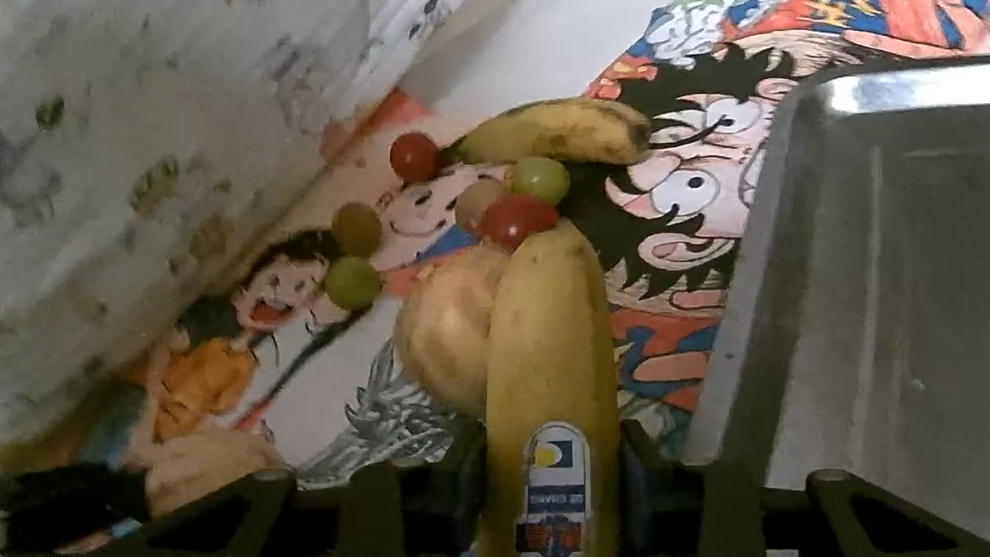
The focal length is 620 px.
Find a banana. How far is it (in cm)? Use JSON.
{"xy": [574, 128], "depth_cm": 27.6}
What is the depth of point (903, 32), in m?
0.261
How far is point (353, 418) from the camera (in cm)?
22.8
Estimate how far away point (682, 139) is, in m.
0.281
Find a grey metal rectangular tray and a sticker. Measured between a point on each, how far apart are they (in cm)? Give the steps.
Grey metal rectangular tray: at (967, 312), depth ≈ 16.0 cm
Sticker: at (551, 526), depth ≈ 11.1 cm
Offset in the image plane ≈ 13.3 cm
Depth offset = 16.0 - 11.1 = 4.9 cm
Distance = sqrt(offset in the image plane^2 + depth offset^2) = sqrt(13.3^2 + 4.9^2) = 14.2 cm
